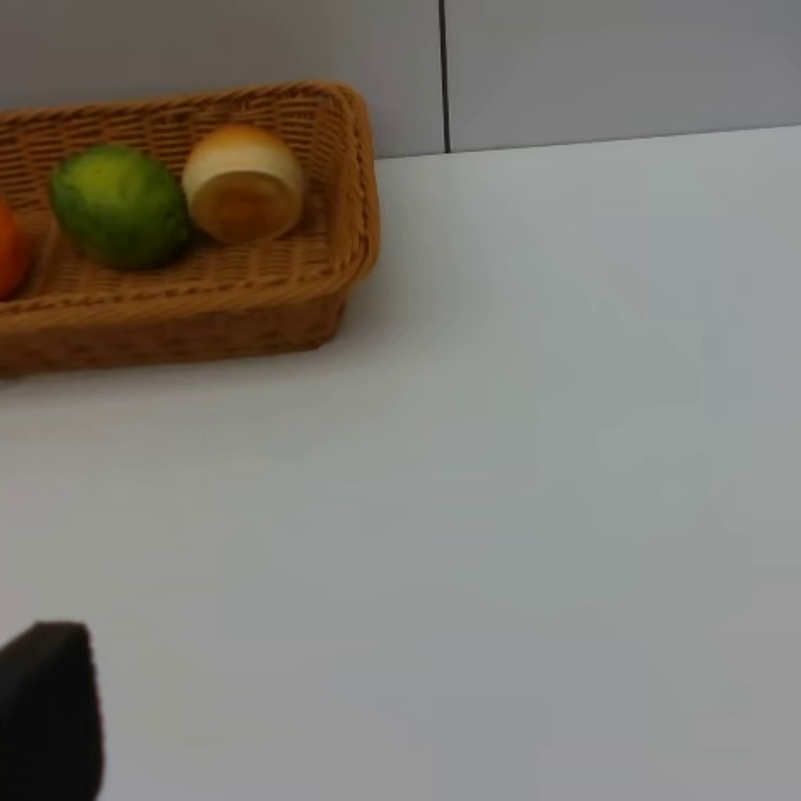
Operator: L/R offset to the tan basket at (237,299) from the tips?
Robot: left by 9.6 centimetres
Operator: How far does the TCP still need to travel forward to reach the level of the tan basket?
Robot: 37.1 centimetres
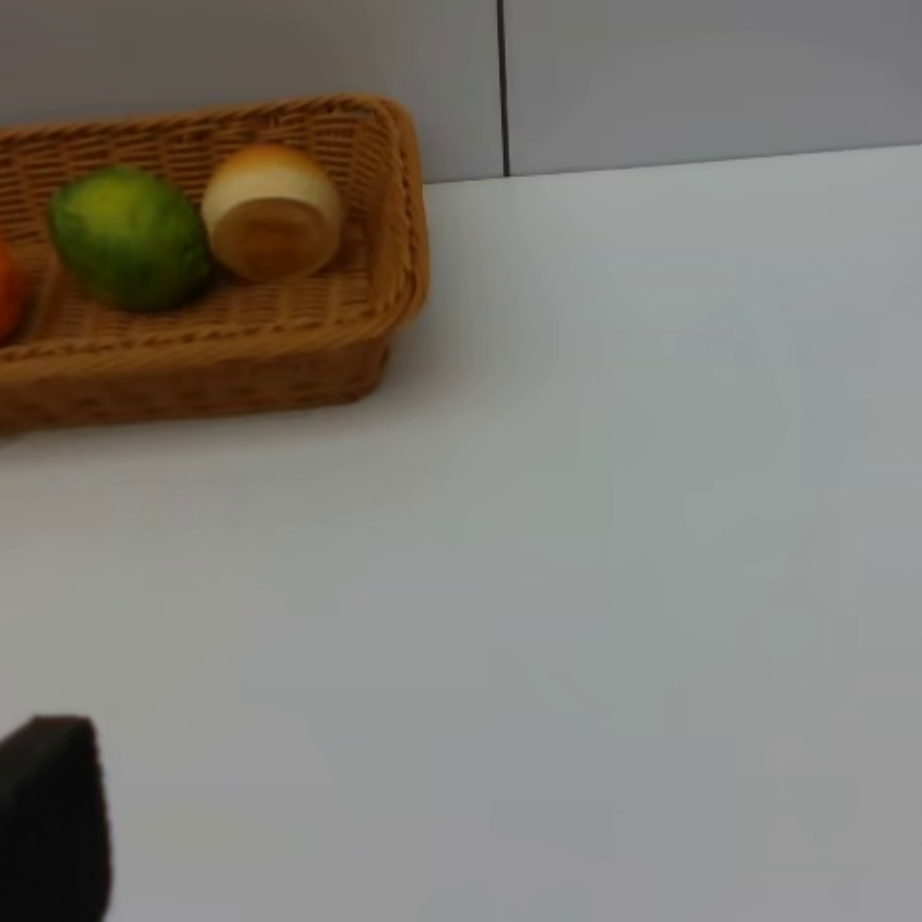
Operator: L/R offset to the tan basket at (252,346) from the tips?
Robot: left by 10.3 centimetres
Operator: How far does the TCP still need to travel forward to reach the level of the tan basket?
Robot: 37.6 centimetres
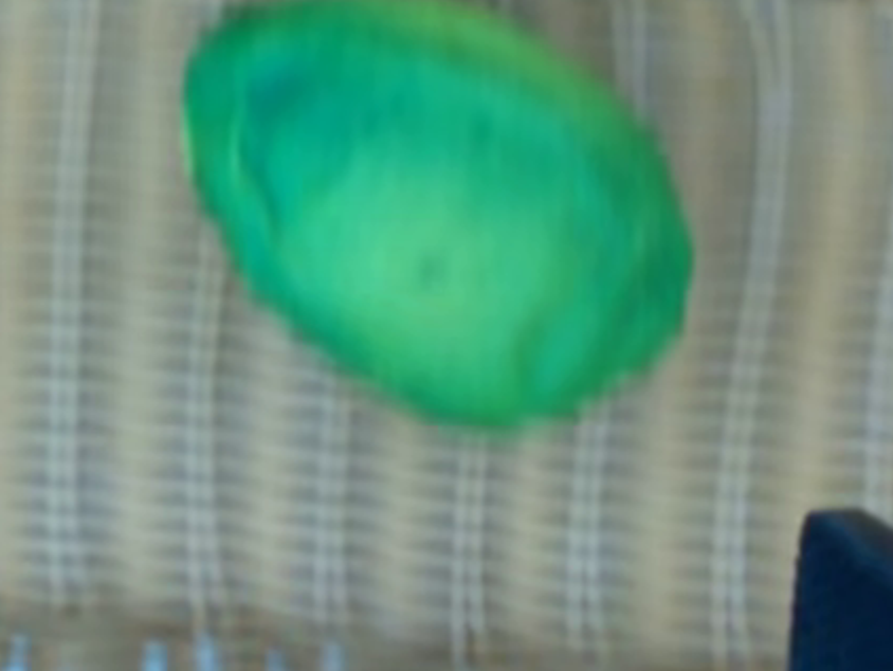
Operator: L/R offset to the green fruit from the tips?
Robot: right by 1.6 centimetres
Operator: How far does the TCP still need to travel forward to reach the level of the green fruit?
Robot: 6.7 centimetres
